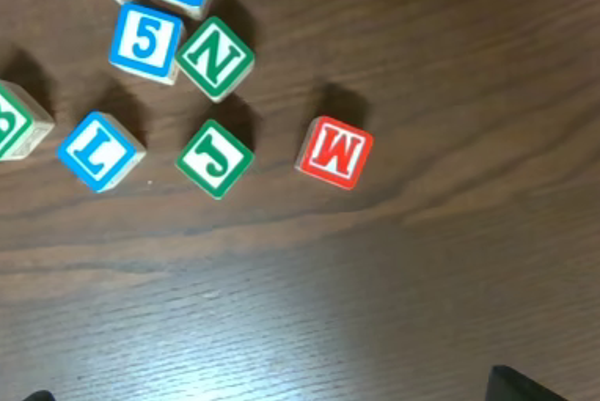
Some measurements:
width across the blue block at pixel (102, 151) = 3.3 centimeters
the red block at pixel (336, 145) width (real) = 3.1 centimeters
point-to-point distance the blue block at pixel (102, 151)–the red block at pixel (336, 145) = 11.9 centimeters
